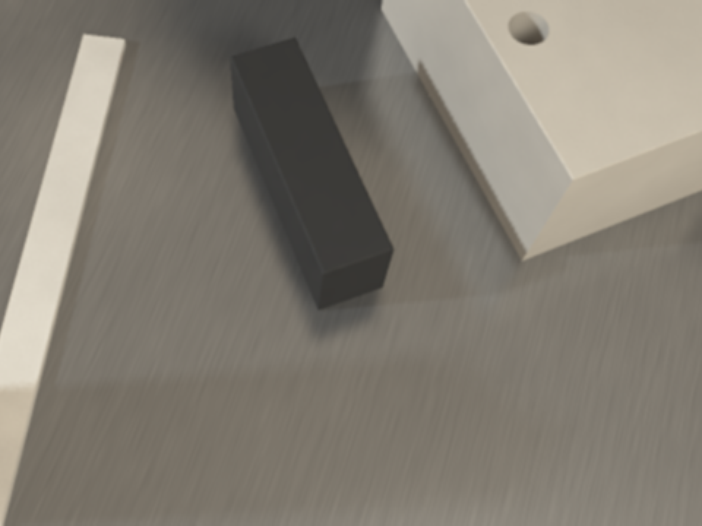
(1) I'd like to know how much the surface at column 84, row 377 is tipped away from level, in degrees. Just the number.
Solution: 0
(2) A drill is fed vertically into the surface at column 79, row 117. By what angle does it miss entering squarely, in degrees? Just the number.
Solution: 0
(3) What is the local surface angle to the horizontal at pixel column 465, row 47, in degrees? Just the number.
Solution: 90
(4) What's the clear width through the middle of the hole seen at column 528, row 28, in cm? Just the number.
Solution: 1.6
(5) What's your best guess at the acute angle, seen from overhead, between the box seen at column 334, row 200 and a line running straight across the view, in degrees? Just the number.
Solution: 68
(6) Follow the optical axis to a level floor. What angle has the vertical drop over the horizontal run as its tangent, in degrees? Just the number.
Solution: 66
